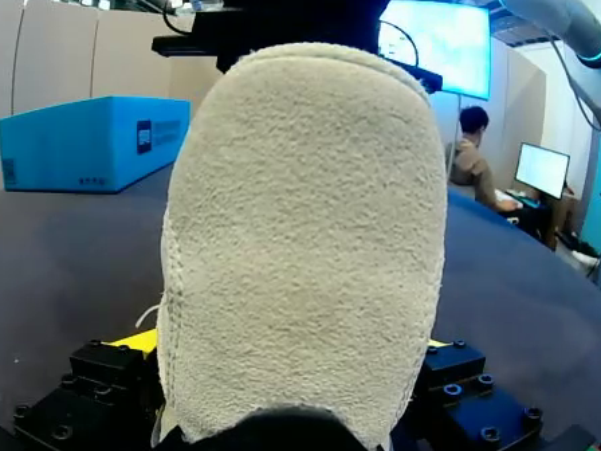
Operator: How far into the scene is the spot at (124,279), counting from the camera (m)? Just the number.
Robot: 0.17
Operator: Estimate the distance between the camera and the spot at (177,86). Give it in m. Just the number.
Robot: 2.24
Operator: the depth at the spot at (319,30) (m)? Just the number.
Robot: 0.10
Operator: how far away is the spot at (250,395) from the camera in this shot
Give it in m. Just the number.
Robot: 0.05
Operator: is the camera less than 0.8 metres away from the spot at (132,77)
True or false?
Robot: false
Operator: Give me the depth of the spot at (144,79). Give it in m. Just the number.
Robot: 2.02
